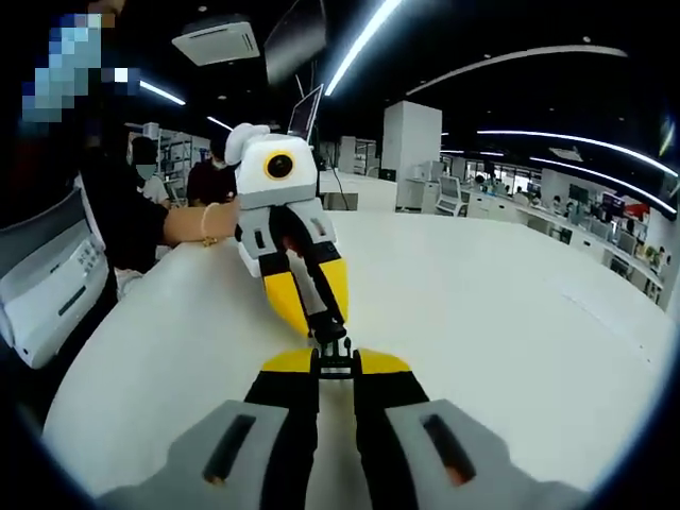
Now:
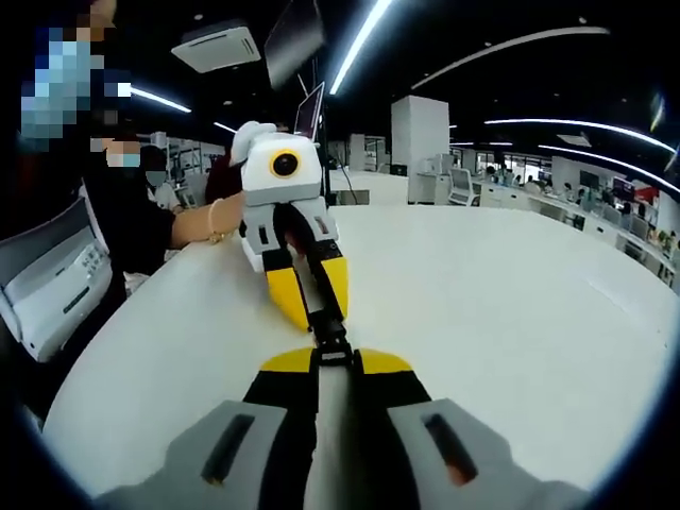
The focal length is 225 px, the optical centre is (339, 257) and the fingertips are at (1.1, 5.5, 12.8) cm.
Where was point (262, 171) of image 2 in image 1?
[257, 173]
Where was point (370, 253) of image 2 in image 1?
[366, 257]
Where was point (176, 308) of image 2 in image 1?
[173, 311]
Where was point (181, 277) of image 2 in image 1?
[175, 278]
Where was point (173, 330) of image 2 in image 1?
[171, 335]
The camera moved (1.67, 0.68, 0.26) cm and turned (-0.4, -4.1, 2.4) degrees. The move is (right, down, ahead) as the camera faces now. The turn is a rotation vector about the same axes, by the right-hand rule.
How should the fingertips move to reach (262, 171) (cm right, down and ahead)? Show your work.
Match in image 1: (257, 173)
Lens distortion: small
Without the rotation = (257, 173) rotated by (0.4, 4.1, -2.4) degrees = (271, 176)
Disparity in x = 271 - 262 = 9 px, too small to triangulate
Depth by eye ≈ 17.6 cm
Right of the camera ≈ -6.6 cm
Down from the camera ≈ -7.5 cm
Offset = (right, down, depth) - fingertips = (-6.6, -7.5, 17.6) - (1.1, 5.5, 12.8) = (-7.7, -13.0, 4.8) cm
Between the fingers? no
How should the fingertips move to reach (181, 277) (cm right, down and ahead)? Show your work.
Match in image 1: (175, 278)
Lens distortion: too large to triangulate
Depth by eye ≈ 25.3 cm
Right of the camera ≈ -21.9 cm
Down from the camera ≈ 2.7 cm
Offset = (right, down, depth) - fingertips = (-21.9, 2.7, 25.3) - (1.1, 5.5, 12.8) = (-23.0, -2.8, 12.5) cm
Between the fingers? no
